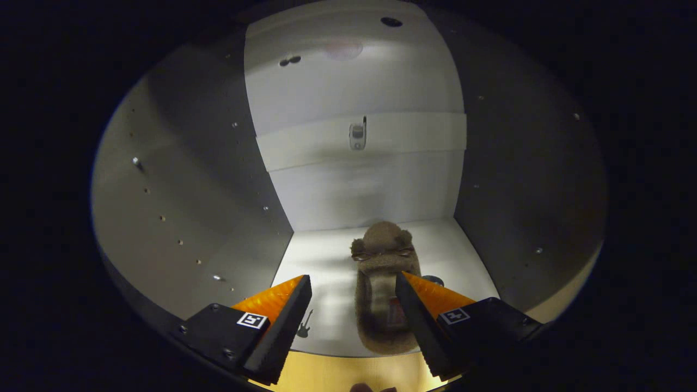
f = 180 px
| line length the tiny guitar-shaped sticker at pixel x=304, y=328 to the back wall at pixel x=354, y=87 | 15.5 inches |
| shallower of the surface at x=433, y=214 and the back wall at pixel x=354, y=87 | the back wall at pixel x=354, y=87 |
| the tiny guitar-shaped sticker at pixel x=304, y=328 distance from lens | 7.1 inches |
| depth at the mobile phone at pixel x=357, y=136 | 9.8 inches |
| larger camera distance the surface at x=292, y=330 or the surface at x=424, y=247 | the surface at x=424, y=247 |
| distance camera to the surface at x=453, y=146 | 9.7 inches |
